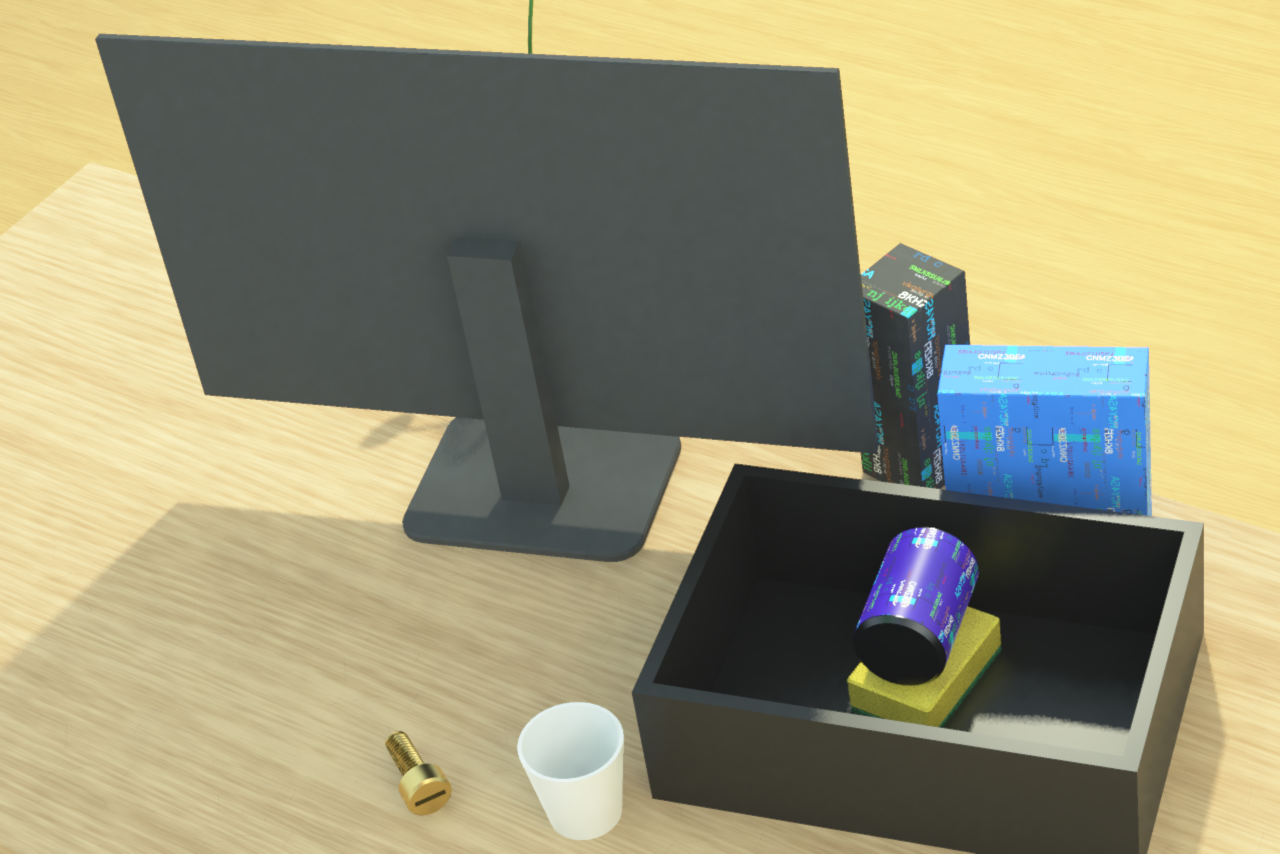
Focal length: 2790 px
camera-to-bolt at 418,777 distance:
2.17 meters
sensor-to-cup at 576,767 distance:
2.17 meters
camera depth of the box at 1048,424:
2.20 meters
